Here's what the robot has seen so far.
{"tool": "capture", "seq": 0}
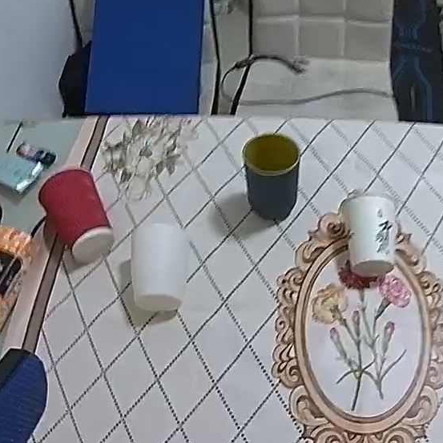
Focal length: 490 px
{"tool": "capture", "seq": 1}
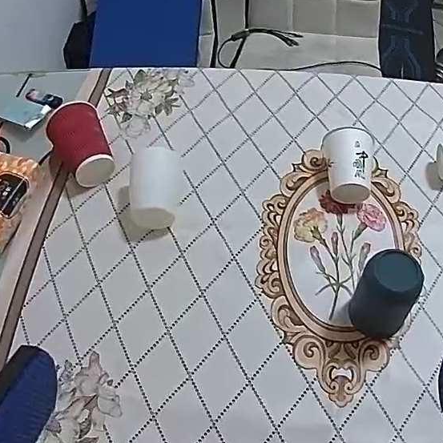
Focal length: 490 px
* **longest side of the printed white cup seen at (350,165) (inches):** 4.1
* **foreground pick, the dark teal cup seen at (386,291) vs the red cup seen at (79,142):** dark teal cup
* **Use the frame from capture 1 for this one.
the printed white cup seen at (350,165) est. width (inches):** 2.6
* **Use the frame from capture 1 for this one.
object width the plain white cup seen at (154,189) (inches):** 3.0
